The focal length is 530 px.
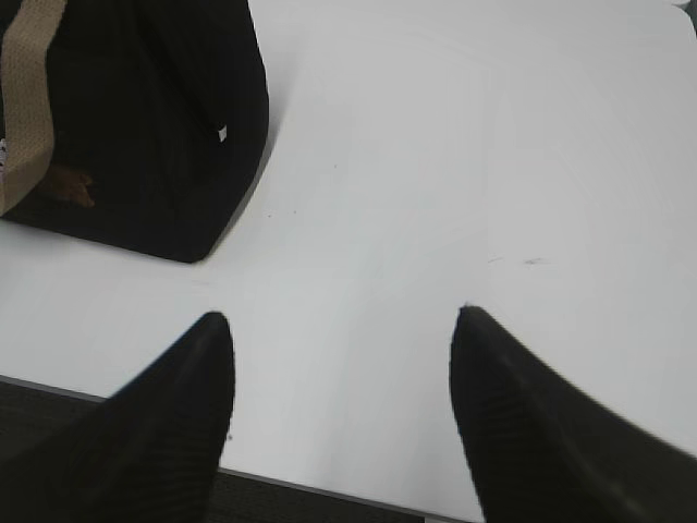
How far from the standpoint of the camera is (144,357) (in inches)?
13.55

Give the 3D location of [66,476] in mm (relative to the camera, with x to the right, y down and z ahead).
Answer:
(-33, 28, 63)

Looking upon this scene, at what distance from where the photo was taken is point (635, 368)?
35.0 cm

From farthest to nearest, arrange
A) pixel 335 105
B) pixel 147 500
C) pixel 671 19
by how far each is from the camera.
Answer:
pixel 671 19 → pixel 335 105 → pixel 147 500

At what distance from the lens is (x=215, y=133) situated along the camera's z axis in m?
0.357

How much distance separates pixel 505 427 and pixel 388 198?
1.100 feet

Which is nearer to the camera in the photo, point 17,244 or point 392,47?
point 17,244

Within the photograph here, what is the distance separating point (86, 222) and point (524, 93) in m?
0.377

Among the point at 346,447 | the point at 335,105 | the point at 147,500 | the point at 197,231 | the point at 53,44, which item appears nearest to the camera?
the point at 147,500

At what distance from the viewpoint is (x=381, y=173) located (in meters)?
0.430

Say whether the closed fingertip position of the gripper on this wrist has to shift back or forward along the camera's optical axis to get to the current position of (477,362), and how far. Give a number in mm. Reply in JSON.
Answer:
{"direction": "back", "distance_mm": 19}

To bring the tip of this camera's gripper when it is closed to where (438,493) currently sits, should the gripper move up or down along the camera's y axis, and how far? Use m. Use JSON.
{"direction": "down", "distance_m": 0.118}

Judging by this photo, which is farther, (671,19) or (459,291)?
(671,19)

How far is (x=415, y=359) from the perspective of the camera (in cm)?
34.9

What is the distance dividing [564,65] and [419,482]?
395 millimetres

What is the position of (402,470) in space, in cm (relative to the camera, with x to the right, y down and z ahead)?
(3.0, 13.3, 31.2)

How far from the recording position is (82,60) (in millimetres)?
275

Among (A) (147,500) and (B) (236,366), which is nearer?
(A) (147,500)

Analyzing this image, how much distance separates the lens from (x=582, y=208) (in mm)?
418

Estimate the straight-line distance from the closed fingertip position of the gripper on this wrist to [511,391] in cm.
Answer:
4.4

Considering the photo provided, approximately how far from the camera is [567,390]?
0.279 ft

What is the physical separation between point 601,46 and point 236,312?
0.429 metres

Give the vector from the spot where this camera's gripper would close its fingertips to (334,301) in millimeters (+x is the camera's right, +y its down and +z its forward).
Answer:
(-10, 16, 248)

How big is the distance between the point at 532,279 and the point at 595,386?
0.081 meters

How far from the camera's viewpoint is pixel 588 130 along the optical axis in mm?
462

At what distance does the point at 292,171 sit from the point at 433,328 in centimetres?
16.9

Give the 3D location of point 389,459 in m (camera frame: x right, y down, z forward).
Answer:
(0.023, 0.128, 0.315)
